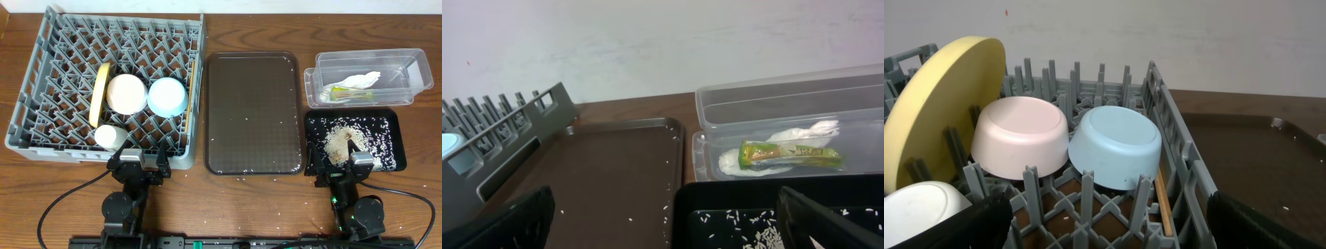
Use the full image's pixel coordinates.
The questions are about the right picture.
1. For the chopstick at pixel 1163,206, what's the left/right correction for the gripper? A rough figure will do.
right 7cm
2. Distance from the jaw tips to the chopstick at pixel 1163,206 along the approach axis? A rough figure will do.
12cm
